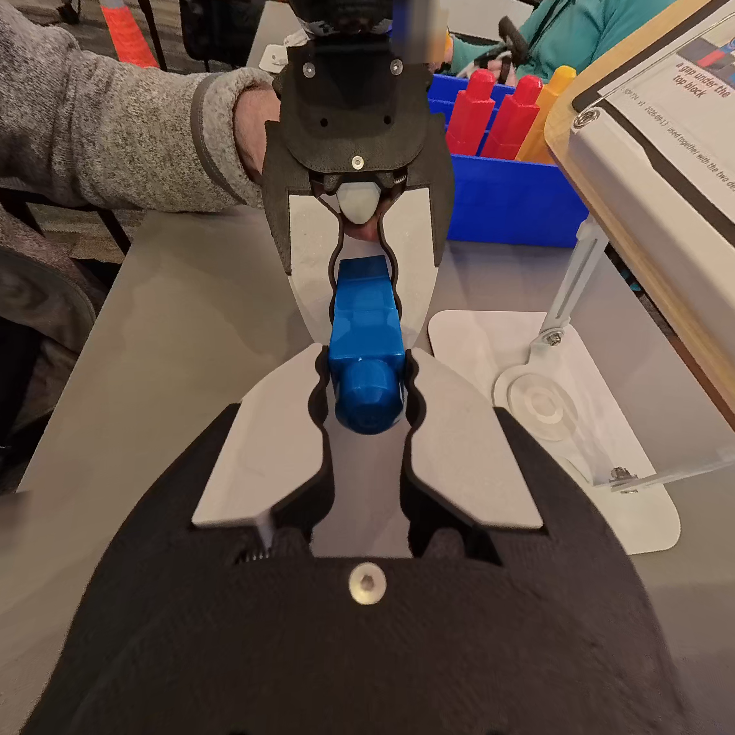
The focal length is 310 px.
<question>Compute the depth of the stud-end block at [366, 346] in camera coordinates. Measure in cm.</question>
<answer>about 12.9 cm</answer>
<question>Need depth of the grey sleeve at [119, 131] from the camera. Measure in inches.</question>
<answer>about 9.7 in</answer>
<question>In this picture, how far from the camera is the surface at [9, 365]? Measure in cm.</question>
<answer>about 25.1 cm</answer>
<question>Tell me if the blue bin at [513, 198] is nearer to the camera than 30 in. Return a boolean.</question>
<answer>true</answer>
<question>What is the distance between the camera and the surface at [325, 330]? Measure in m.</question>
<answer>about 0.182 m</answer>
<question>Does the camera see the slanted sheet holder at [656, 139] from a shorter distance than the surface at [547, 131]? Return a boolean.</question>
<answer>true</answer>
